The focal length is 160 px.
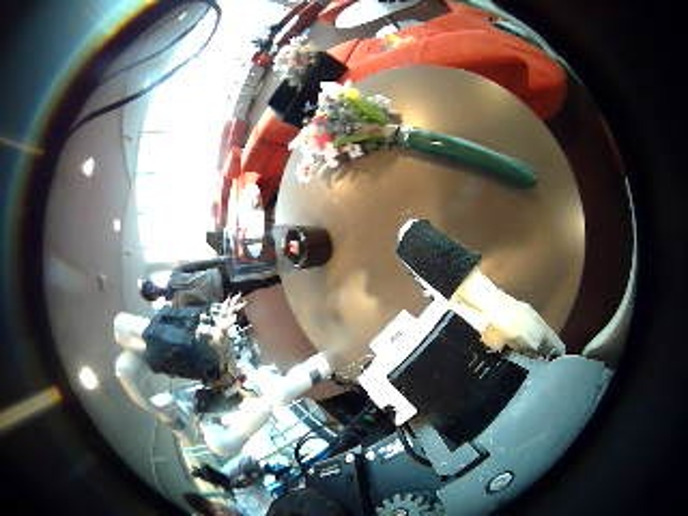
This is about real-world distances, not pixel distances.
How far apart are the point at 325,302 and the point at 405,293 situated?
25.9 cm

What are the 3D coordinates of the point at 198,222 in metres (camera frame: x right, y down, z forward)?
(-4.103, -0.929, 3.819)

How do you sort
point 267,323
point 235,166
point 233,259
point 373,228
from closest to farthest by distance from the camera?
1. point 233,259
2. point 373,228
3. point 235,166
4. point 267,323

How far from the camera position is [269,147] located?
125.5 centimetres

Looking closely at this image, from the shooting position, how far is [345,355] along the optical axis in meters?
0.451

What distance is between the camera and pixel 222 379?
0.201 metres

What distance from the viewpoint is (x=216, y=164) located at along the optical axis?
359.3cm

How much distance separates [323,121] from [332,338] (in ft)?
1.951

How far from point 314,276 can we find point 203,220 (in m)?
5.302

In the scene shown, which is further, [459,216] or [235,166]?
[235,166]

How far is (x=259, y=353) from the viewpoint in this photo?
4.010 metres

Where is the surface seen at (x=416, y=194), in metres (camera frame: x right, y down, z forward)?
(0.148, -0.112, 0.278)

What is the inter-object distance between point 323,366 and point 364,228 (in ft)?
1.646

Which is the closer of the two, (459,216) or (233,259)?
(459,216)

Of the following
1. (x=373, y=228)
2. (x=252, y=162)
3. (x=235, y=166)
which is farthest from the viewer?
(x=235, y=166)

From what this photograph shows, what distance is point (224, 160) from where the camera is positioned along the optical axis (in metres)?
3.646

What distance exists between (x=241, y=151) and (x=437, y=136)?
2739 millimetres

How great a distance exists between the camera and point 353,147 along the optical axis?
1.001ft

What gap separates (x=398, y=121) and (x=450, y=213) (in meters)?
0.225

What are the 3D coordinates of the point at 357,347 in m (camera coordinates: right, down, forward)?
(0.057, 0.260, 0.412)

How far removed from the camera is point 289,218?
586 mm

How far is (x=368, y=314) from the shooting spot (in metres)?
0.381
